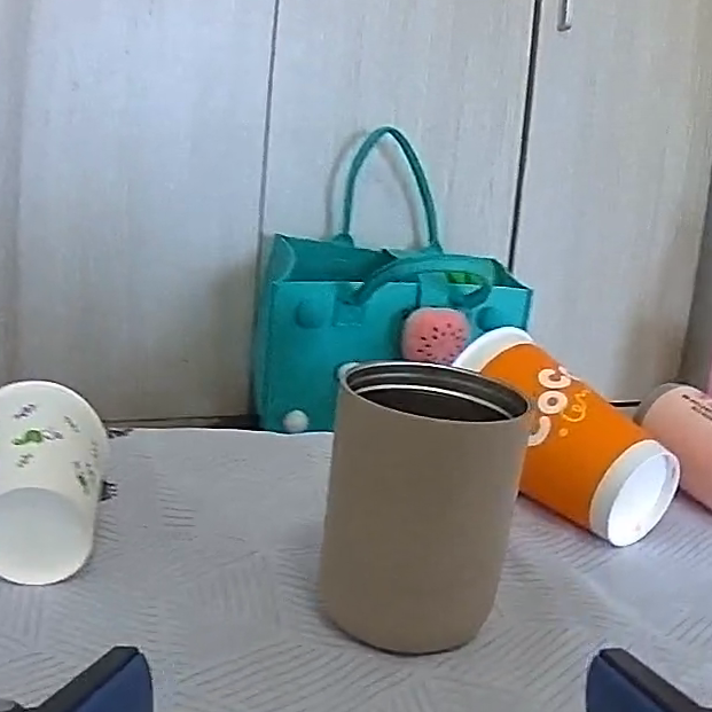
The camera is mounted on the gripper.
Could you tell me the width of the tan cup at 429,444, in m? Best guess: 0.072 m.
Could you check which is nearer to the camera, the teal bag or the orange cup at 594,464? The closer one is the orange cup.
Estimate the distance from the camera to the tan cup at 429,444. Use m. Around 0.306 m.
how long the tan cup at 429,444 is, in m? I'd guess 0.117 m.
